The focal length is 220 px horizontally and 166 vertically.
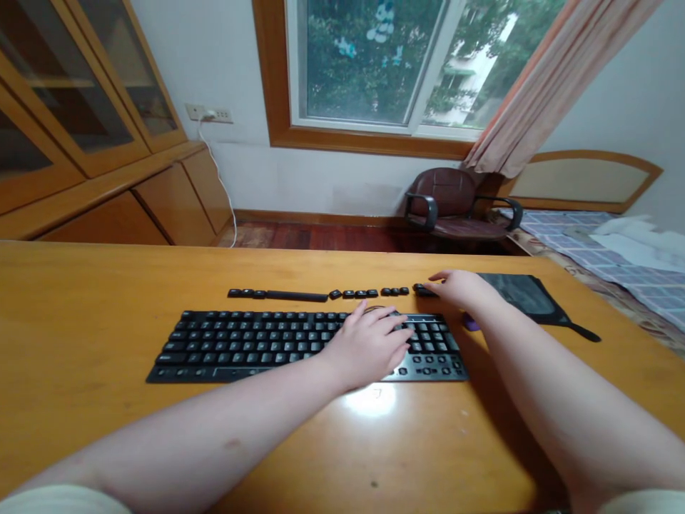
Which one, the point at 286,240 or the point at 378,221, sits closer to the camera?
the point at 286,240

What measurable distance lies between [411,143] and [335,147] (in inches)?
19.08

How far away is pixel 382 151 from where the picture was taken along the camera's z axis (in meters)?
1.487

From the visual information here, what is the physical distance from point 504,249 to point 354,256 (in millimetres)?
1479

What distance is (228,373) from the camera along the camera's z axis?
29.8cm

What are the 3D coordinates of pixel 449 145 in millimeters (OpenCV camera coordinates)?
(688, -951, 1457)

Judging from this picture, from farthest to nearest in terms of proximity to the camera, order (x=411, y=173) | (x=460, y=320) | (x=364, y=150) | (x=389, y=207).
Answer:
1. (x=389, y=207)
2. (x=411, y=173)
3. (x=364, y=150)
4. (x=460, y=320)

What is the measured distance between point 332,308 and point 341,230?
156.0 centimetres

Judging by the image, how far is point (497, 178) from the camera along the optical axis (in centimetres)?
153.4

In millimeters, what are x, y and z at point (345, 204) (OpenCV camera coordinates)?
(24, -585, 1869)

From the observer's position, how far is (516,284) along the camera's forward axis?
51.2cm

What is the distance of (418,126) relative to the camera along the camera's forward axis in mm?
1377

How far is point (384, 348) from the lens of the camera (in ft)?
0.893

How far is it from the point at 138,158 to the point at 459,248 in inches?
78.30

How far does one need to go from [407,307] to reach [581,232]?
1699 mm

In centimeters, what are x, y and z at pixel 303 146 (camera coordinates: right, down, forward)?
(-25.2, -95.2, 143.0)

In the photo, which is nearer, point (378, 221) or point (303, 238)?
point (303, 238)

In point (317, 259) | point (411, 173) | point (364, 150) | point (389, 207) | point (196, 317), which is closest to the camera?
point (196, 317)

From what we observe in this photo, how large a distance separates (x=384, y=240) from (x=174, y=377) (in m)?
1.700

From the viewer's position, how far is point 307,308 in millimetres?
381

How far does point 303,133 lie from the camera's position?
52.11 inches

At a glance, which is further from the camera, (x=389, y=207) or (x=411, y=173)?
(x=389, y=207)

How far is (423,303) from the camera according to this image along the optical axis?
0.455m
